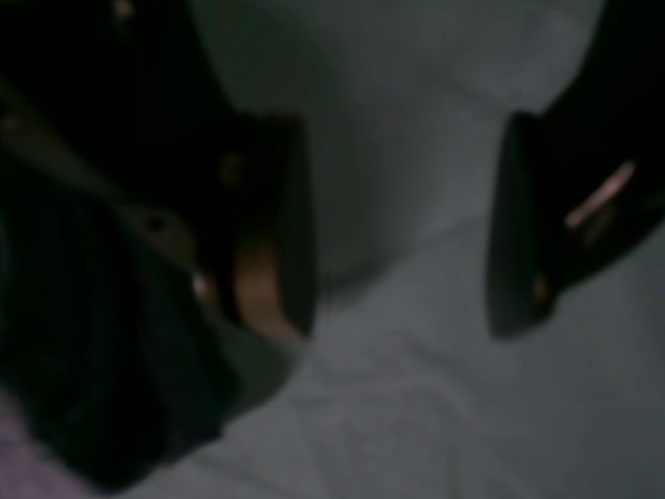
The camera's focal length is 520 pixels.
What's the depth of the plain teal table cloth near (534, 452) in this frame? Round it. -> 19 centimeters.
What distance is point (561, 472) from the camera at? Round it. -> Point (561, 472) sits about 19 centimeters away.
Compute the depth of point (546, 391) in camera coordinates. Round it. -> Estimated at 19 centimeters.
Estimate the camera's range to point (504, 97). Round it. -> 18 centimeters or so.
Distance of point (290, 391) from camera < 9 centimeters? -> no
please estimate depth for point (405, 483)
Round it. -> That's 21 centimeters.
